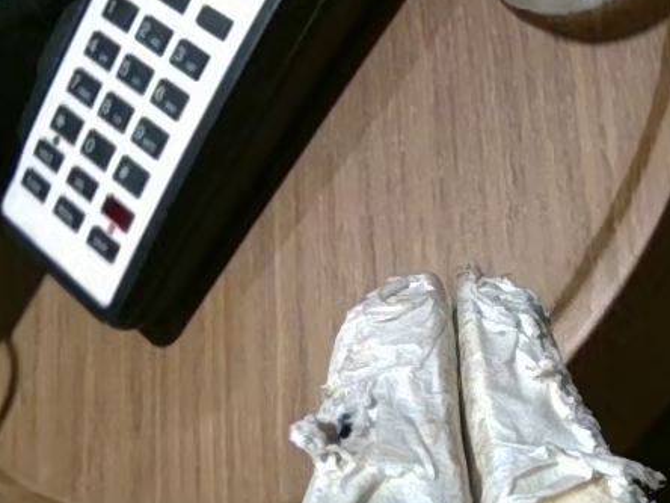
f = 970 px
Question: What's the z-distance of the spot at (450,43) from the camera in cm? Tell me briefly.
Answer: The distance from the camera to the spot at (450,43) is 34.8 cm.

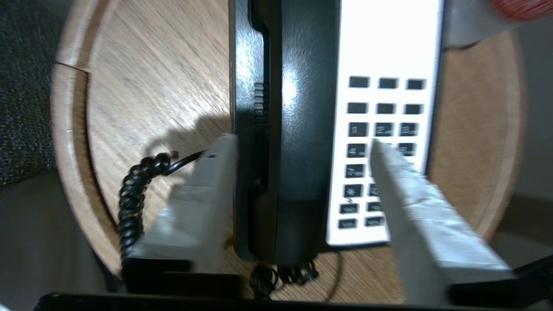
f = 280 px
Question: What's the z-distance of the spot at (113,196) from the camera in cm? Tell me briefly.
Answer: The distance from the camera to the spot at (113,196) is 21.0 cm.

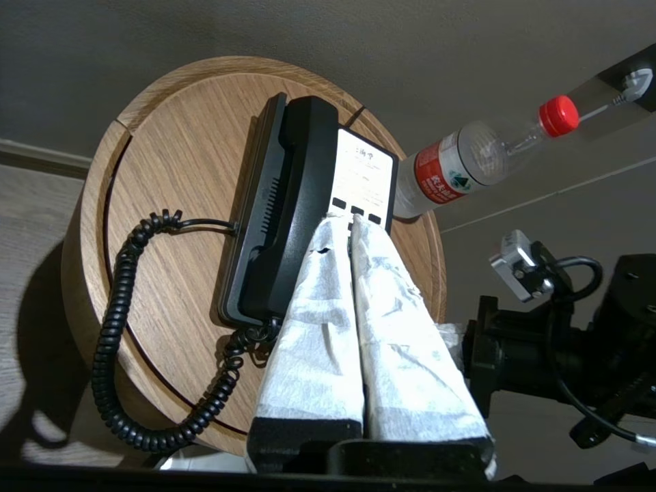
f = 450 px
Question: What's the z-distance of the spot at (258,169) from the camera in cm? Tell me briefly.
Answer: The distance from the camera to the spot at (258,169) is 38.1 cm.

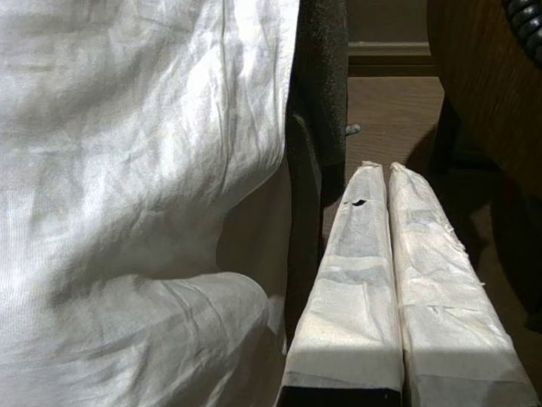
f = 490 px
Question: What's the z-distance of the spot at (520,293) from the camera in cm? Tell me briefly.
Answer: The distance from the camera to the spot at (520,293) is 70.1 cm.

